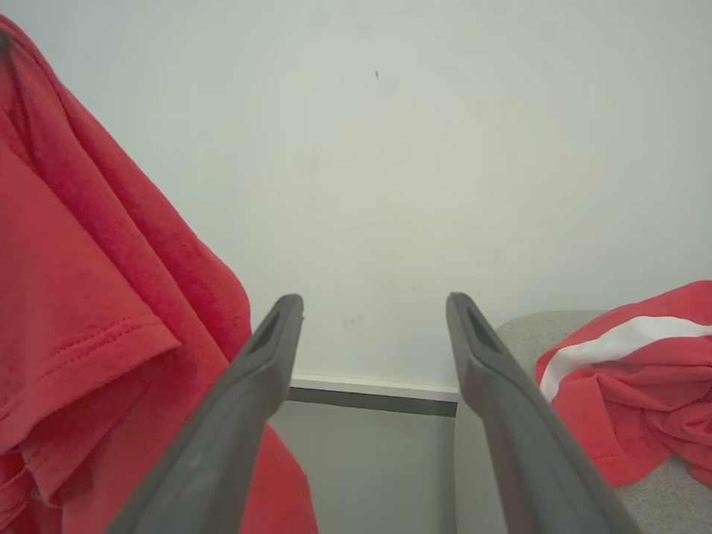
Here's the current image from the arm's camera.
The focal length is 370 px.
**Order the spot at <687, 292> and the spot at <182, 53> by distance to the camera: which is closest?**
The spot at <687, 292>

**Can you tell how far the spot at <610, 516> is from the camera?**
About 0.046 m

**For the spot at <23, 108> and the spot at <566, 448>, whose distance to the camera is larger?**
The spot at <23, 108>

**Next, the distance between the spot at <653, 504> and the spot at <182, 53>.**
About 0.694 m

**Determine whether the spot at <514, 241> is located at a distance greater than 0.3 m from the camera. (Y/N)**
Y

